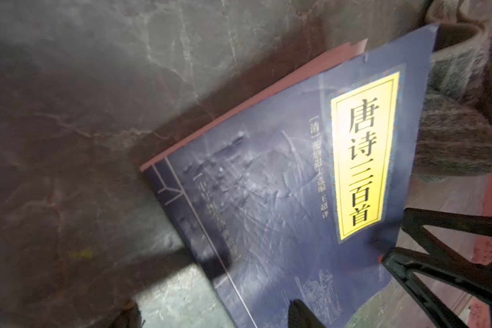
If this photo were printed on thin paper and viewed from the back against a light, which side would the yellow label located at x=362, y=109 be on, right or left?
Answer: left
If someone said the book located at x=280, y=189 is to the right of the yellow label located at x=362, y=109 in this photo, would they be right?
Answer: no
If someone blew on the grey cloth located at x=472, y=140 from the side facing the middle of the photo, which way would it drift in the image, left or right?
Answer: right
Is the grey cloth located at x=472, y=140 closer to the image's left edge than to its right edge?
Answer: no
